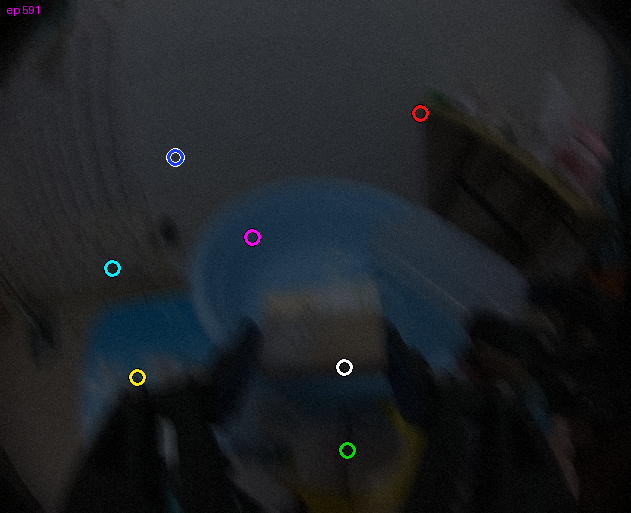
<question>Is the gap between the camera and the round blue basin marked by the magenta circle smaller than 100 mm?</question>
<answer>no</answer>
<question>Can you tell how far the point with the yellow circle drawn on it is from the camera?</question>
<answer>about 185 mm</answer>
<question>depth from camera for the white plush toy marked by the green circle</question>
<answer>about 121 mm</answer>
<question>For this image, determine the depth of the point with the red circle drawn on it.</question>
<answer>about 634 mm</answer>
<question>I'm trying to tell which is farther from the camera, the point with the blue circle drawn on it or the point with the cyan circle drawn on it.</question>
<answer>the point with the cyan circle drawn on it</answer>
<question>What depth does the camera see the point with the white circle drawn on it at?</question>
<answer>about 90 mm</answer>
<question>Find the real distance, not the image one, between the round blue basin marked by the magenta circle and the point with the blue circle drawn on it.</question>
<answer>about 509 mm</answer>
